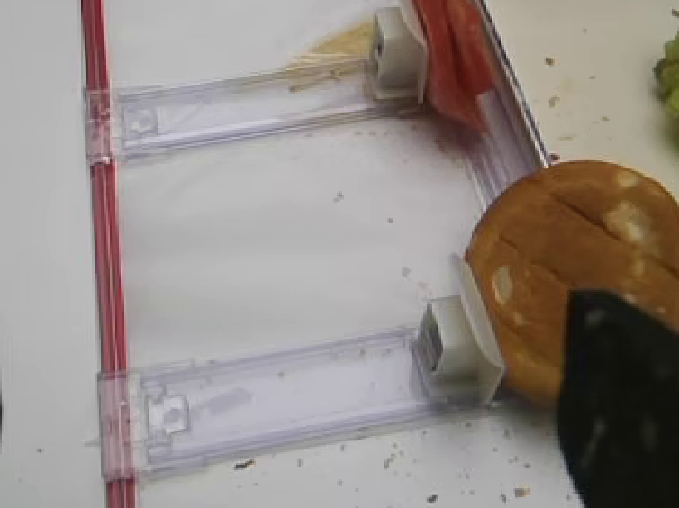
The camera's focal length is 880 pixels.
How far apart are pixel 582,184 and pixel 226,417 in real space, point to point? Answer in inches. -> 6.1 in
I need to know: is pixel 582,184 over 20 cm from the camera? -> yes
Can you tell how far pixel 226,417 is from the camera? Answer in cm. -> 33.8 cm
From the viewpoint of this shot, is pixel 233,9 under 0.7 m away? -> yes
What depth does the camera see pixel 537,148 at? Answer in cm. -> 38.6 cm
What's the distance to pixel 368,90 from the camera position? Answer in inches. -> 16.1 in
